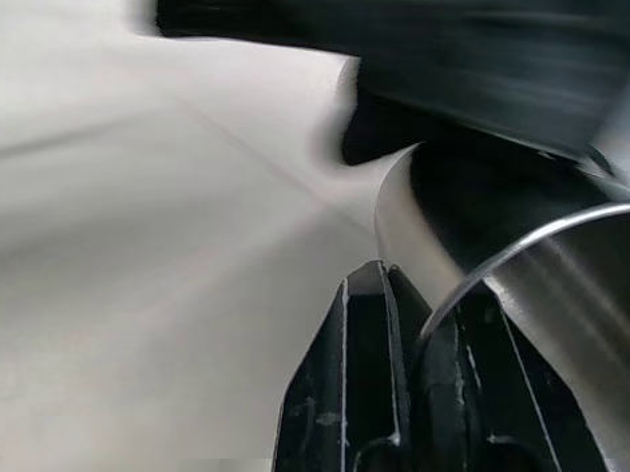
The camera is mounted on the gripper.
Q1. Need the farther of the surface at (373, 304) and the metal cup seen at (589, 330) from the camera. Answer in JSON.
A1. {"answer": "metal cup seen at (589, 330)"}

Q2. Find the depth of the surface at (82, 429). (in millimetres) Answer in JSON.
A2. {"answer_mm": 130}

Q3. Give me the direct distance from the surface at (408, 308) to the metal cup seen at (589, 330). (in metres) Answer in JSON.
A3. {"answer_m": 0.070}

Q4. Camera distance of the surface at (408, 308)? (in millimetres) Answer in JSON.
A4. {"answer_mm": 73}

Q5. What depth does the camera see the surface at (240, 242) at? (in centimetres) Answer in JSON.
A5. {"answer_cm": 20.8}

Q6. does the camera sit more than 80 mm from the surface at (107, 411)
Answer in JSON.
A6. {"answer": true}

